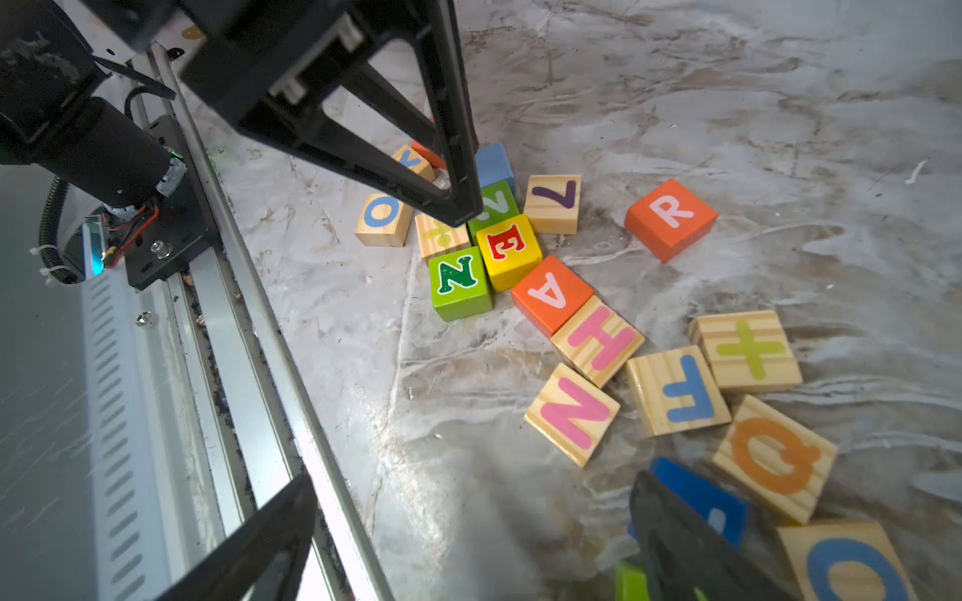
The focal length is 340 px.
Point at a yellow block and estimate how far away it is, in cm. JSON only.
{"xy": [676, 393], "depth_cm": 13.7}
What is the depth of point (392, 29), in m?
0.080
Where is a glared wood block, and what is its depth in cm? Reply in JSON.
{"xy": [596, 341], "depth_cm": 15.2}
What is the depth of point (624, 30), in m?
0.254
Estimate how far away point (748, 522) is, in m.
0.125
